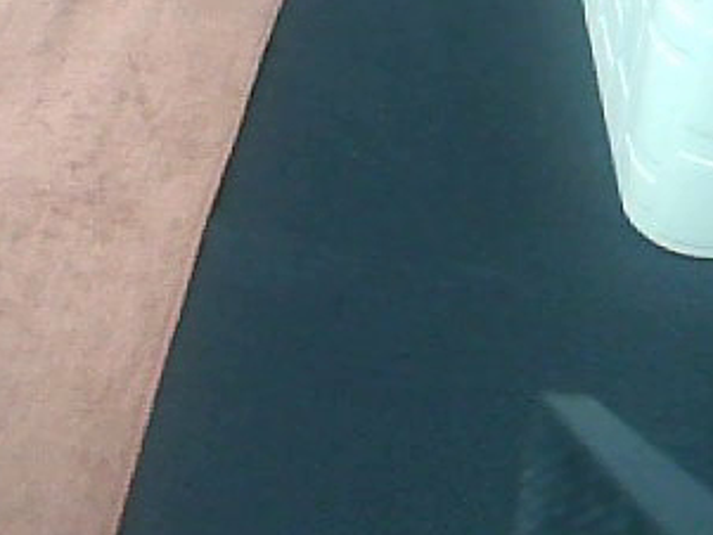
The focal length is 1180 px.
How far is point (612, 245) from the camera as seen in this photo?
21.87 inches

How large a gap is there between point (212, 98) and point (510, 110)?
0.155m

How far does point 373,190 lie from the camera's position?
0.573 metres

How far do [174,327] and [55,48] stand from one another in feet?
0.698

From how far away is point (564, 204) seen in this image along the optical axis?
1.874ft

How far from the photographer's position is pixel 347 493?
466mm

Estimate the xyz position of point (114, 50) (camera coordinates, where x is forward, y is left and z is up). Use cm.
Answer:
(63.9, 13.3, 12.0)

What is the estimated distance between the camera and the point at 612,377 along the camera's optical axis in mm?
507

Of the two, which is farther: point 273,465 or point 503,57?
point 503,57

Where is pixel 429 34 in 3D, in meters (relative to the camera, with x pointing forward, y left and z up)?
(0.655, -0.041, 0.129)

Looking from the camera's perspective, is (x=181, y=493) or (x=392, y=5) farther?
(x=392, y=5)

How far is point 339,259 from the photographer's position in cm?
54.4

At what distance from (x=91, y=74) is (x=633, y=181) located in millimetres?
285

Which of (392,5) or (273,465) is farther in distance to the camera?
(392,5)

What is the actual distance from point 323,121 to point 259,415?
180mm

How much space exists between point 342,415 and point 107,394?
3.84 inches

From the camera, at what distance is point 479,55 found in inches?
25.34

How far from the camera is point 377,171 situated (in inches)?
22.95

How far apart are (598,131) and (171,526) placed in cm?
29.6

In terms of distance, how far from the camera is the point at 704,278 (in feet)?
1.788

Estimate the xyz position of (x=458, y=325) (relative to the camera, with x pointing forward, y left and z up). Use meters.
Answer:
(0.522, -0.043, -0.025)
